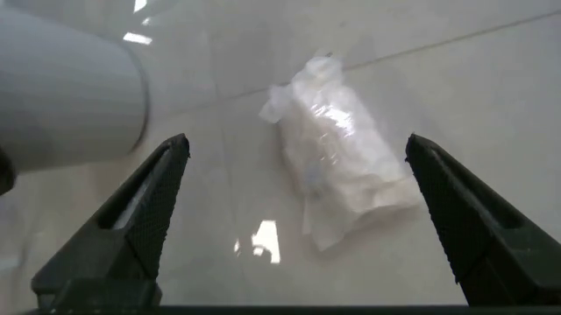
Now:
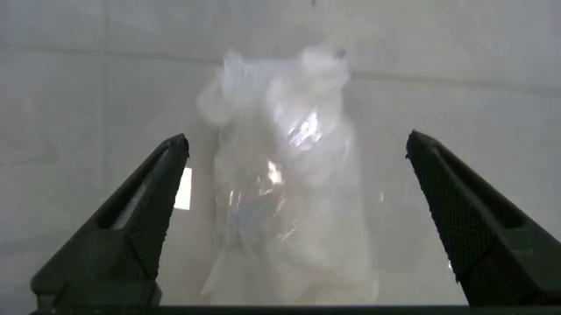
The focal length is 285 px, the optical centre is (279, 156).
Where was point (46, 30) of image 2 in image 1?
[184, 92]
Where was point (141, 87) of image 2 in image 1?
[243, 109]
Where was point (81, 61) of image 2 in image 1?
[205, 104]
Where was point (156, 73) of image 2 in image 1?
[251, 97]
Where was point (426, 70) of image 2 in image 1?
[429, 36]
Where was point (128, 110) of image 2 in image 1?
[238, 126]
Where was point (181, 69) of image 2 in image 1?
[266, 90]
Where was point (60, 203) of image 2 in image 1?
[203, 202]
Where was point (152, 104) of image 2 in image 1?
[252, 117]
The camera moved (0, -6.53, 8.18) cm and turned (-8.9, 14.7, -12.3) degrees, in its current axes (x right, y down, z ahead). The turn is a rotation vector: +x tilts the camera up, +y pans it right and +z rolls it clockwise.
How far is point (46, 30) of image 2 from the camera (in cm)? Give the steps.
Match in image 1: (184, 92)
Lens distortion: small
With the camera's turn undone = (184, 92) rotated by (8.9, -14.7, 12.3) degrees = (110, 0)
Parallax in x = 110 - 46 = 64 px
Pixels from centre = 110 - 279 = -169 px
Depth = (focal length * move right - pixels from centre * move ahead) / parallax = (285 * 0 - (-169) * 8.18) / 64 = (0 - (-1382.42)) / 64 = 1382.42 / 64 = 21.6 cm
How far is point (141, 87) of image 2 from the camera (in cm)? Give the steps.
Match in image 1: (243, 109)
Lens distortion: small
With the camera's turn undone = (243, 109) rotated by (8.9, -14.7, 12.3) degrees = (179, 41)
Parallax in y = 41 - 87 = -46 px
Pixels from centre = 41 - 156 = -115 px
Depth = (focal length * move down - pixels from centre * move ahead) / parallax = (285 * (-6.53) - (-115) * 8.18) / (-46) = (-1861.05 - (-940.7)) / (-46) = -920.35 / (-46) = 20.0 cm
